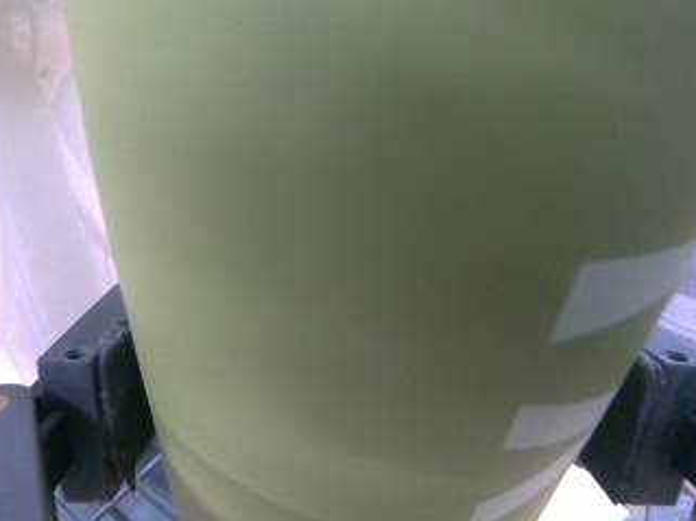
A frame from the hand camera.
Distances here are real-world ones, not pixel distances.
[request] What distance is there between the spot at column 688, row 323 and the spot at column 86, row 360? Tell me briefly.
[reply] ~1.692 m
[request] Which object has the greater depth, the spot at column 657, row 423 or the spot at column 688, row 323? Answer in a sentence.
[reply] I think the spot at column 688, row 323.
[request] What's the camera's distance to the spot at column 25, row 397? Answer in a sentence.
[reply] I'd say 0.060 m.
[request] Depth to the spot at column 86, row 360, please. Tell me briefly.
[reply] Looks like 0.063 m.
